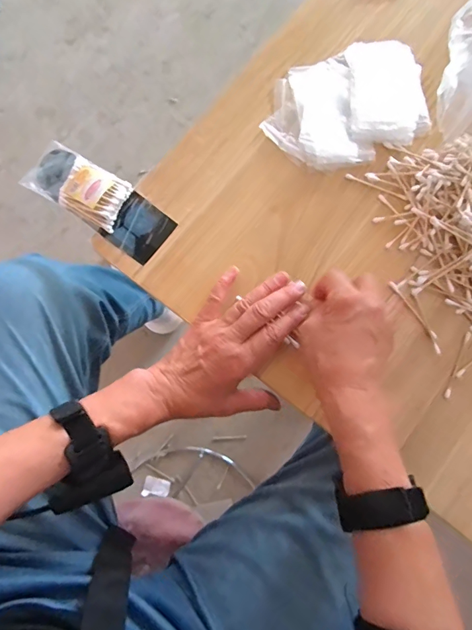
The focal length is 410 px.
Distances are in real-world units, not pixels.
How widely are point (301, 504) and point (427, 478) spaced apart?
0.124 m

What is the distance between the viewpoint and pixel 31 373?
0.424 m

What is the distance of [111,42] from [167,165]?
88.3 cm

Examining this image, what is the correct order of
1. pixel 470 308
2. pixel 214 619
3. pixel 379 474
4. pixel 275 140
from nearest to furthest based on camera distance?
1. pixel 379 474
2. pixel 214 619
3. pixel 470 308
4. pixel 275 140

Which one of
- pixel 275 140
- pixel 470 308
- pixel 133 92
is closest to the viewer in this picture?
pixel 470 308

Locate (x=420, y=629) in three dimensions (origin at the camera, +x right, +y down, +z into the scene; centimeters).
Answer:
(11.1, 18.9, 24.9)

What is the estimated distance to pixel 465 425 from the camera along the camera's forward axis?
404mm

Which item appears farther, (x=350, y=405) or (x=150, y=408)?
(x=150, y=408)

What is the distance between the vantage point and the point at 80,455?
1.093 feet

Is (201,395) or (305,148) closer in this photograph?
(201,395)

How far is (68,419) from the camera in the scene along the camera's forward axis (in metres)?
0.331

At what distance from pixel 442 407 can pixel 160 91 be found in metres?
1.021

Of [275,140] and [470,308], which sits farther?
[275,140]

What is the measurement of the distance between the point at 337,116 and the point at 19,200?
82.1cm

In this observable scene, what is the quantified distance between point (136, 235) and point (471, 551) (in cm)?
100.8

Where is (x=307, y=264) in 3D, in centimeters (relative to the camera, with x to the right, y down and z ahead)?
(7.6, -5.4, 44.0)

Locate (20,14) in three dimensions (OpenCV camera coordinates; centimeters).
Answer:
(-58.1, -80.8, 111.3)

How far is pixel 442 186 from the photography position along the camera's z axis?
43.2 centimetres

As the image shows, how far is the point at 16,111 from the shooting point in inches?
41.00

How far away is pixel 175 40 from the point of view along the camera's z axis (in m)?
1.099

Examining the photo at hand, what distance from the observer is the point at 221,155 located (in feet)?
1.535

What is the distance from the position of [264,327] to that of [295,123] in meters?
0.246

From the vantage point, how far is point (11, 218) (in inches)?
39.15
